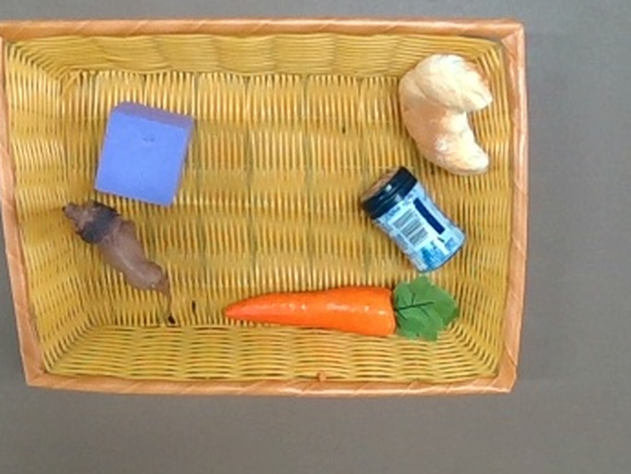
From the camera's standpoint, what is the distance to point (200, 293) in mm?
605

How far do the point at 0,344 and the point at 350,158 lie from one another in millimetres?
347

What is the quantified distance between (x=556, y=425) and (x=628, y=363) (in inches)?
3.25

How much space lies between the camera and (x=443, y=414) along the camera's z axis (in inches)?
24.90

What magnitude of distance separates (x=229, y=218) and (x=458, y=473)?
309mm

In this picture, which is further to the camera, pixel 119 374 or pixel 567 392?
pixel 567 392

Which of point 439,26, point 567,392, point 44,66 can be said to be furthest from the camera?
point 567,392

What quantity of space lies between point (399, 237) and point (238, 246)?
136mm

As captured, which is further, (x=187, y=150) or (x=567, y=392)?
(x=567, y=392)

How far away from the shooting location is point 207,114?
576mm

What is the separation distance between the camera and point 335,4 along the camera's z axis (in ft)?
1.864

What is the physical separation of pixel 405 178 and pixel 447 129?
5.3cm

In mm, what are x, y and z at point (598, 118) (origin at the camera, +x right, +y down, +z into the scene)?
(231, -97, 589)

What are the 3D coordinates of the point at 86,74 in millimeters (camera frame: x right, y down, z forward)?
(-183, -130, 560)

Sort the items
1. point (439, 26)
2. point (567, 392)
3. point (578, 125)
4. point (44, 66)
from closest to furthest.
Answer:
point (439, 26), point (44, 66), point (578, 125), point (567, 392)

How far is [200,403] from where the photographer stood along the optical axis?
0.625 m

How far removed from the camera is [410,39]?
1.712 feet

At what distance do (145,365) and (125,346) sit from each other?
3.0 centimetres

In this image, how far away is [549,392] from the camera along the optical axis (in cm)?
63.1

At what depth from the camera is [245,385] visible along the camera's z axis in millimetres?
559

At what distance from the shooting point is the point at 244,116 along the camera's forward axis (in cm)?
57.8

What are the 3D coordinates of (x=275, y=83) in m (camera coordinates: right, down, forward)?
(-0.033, -0.124, 0.574)
